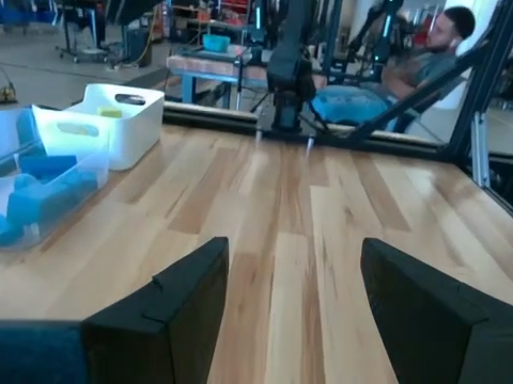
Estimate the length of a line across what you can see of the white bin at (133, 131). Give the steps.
Real size: about 18.8 cm
Edges: (34, 117), (159, 133)
Apparent size = sqrt((159 - 34)^2 + (133 - 117)^2) = 126 px
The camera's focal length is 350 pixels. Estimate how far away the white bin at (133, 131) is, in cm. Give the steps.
Distance from the camera = focal length * real size / apparent size = 350 * 18.8 / 126 = 52.2 cm
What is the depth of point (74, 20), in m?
4.298
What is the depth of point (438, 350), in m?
0.070
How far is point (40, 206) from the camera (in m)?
0.328
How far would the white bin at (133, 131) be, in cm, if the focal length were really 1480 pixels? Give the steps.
Distance from the camera = focal length * real size / apparent size = 1480 * 18.8 / 126 = 220.8 cm
